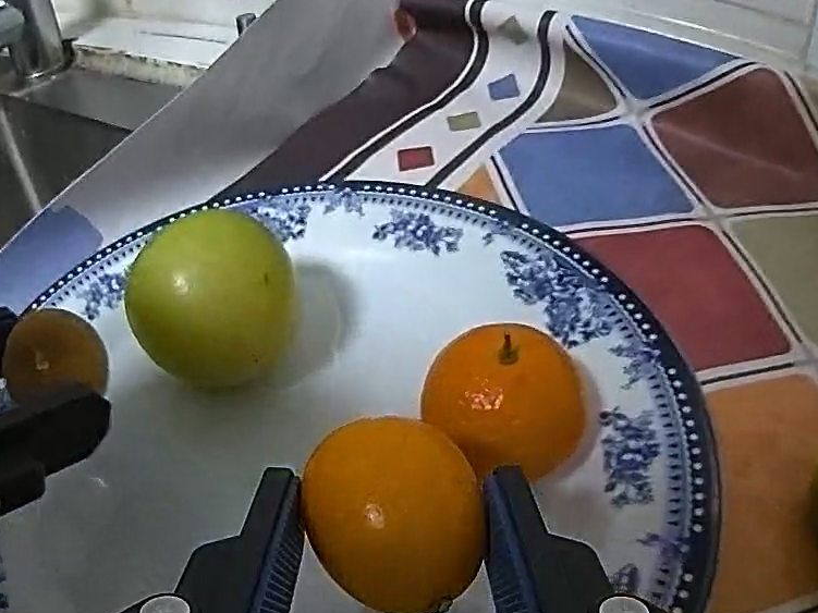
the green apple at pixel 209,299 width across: 0.047 m
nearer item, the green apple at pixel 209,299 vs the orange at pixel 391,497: the orange
